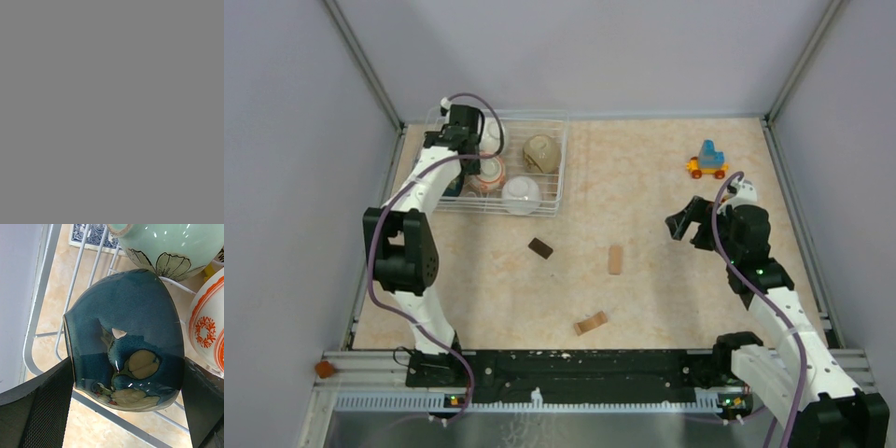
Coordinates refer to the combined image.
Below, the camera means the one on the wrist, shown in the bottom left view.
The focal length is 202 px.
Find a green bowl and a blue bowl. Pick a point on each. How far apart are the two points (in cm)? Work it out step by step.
Green bowl: pixel (170, 243), depth ≈ 15.0 cm
Blue bowl: pixel (127, 341), depth ≈ 12.1 cm
Gap across the image ≈ 7.9 cm
Depth gap = 15.0 - 12.1 = 2.9 cm
Total distance = sqrt(gap across the image^2 + depth gap^2) = sqrt(7.9^2 + 2.9^2) = 8.4 cm
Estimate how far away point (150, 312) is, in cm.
12.5
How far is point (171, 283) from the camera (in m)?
0.17
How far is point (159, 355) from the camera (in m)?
0.12
